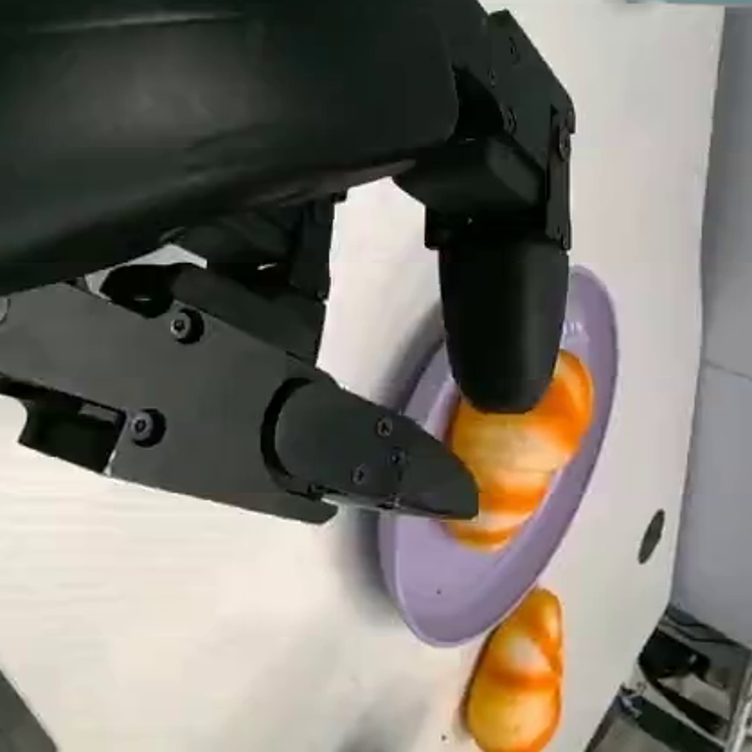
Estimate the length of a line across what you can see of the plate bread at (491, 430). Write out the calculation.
Actual size ≈ 6.0 cm
Edges: (456, 406), (555, 474)
Apparent size = sqrt((555 - 456)^2 + (474 - 406)^2) = 120 px
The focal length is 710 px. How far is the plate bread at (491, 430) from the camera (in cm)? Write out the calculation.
Depth = focal length * actual size / apparent size = 710 * 6.0 / 120 = 35.5 cm
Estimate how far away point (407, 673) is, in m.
0.372
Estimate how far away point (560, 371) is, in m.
0.341
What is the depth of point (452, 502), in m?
0.137
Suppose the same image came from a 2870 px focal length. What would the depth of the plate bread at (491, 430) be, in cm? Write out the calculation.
Depth = focal length * actual size / apparent size = 2870 * 6.0 / 120 = 143.5 cm
